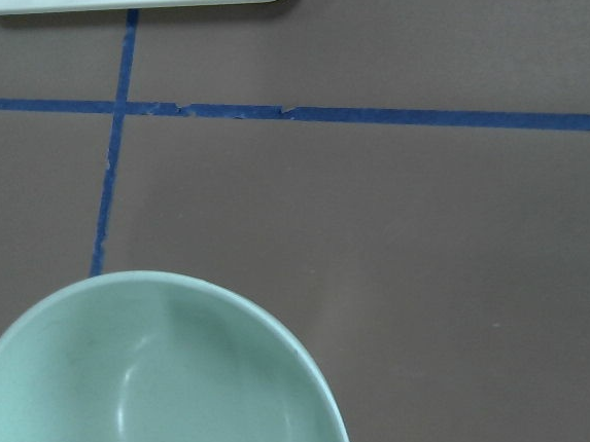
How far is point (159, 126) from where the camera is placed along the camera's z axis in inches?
13.98

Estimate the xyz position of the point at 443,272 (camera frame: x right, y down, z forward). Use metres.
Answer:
(0.090, 0.032, 0.287)

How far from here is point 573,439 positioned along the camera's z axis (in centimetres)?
25.8

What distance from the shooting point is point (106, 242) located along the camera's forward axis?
0.356 meters

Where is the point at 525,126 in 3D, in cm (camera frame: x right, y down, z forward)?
(13.9, -5.7, 28.4)

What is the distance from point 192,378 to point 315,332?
0.404 ft

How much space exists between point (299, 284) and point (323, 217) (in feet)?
0.154

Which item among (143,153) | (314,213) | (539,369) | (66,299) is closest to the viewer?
(66,299)

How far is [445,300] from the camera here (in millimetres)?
285

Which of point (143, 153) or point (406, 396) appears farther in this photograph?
point (143, 153)

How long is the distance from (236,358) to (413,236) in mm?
148

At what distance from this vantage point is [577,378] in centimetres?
26.1

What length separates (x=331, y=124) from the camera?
1.043ft

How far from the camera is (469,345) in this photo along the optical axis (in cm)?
27.9

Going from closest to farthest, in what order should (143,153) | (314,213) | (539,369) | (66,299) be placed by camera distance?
(66,299) → (539,369) → (314,213) → (143,153)

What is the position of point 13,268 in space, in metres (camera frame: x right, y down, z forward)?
(-0.219, 0.037, 0.376)

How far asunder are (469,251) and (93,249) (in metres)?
0.266

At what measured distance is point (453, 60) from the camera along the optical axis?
11.83 inches

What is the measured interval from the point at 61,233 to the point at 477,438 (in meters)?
0.322

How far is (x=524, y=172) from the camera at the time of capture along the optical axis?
281mm

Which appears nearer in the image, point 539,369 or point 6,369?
point 6,369

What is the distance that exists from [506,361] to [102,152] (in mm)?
314
